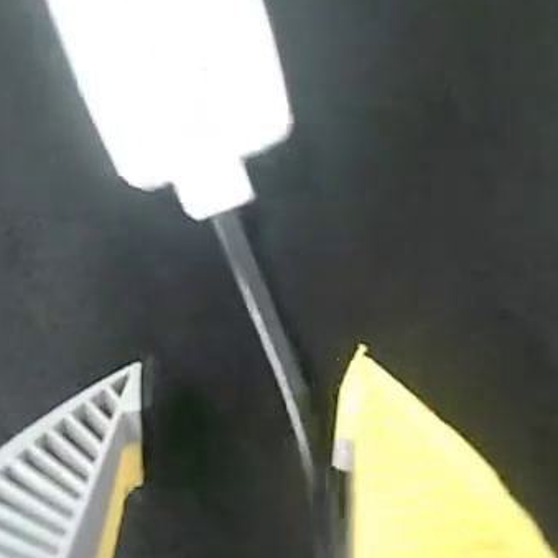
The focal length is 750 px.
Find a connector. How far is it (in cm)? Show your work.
Pixel: (158, 35)
Endpoints: (71, 65), (262, 1)
Span in pixels = sqrt((262 - 71)^2 + (65 - 1)^2) = 201 px
Actual span ≈ 3.4 cm
Depth = focal length * actual span / span in pixels = 750 * 3.4 / 201 = 12.7 cm
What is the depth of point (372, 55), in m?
0.143
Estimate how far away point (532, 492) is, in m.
0.147
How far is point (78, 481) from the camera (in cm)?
10.1
